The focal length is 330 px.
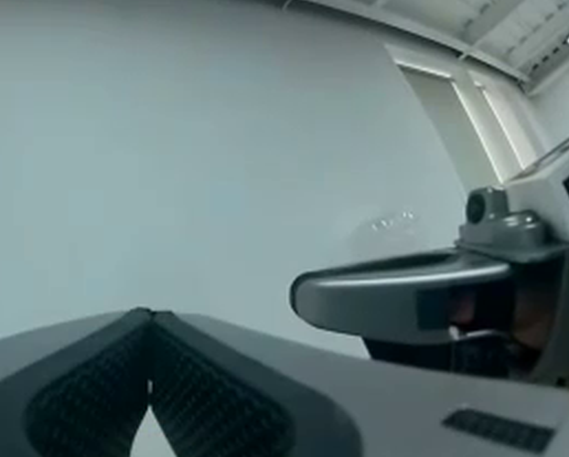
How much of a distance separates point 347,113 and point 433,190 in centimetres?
65.9

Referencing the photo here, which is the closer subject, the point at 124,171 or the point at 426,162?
the point at 124,171

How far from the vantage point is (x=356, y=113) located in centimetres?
173.9

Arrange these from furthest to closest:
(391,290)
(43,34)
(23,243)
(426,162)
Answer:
(426,162), (43,34), (23,243), (391,290)

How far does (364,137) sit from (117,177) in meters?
1.24

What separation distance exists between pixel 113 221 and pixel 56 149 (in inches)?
11.51

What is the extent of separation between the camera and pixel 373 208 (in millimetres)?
1564

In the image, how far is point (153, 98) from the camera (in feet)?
3.48

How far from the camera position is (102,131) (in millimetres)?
910

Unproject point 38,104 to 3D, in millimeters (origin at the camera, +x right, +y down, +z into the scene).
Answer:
(-749, -376, 792)

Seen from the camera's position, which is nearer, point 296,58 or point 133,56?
point 133,56

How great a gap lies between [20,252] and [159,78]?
808 mm

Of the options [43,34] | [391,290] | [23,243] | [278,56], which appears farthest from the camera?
[278,56]

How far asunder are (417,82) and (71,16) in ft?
8.74

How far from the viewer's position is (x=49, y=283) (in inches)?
28.43

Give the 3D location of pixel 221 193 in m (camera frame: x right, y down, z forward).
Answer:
(-0.204, -0.116, 1.117)

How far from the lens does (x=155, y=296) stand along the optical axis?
89.4cm

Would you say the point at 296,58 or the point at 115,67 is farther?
the point at 296,58

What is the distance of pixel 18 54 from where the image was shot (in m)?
0.78

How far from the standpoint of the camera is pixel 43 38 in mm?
844

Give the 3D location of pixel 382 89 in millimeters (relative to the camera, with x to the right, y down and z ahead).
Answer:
(634, -801, 2018)

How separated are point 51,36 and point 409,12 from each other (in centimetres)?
261.4

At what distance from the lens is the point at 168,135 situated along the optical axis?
1.05 meters
